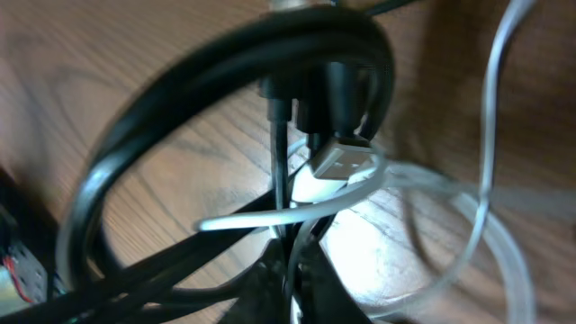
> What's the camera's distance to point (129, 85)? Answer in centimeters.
Roughly 21.5 centimeters.
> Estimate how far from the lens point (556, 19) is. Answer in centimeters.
Point (556, 19) sits about 10.1 centimeters away.
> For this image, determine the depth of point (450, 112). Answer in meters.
That's 0.121 meters.
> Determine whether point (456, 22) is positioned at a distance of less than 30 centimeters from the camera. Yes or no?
yes
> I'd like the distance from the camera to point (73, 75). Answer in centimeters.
Maybe 24.7 centimeters.
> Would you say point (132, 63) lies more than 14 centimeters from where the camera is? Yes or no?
yes
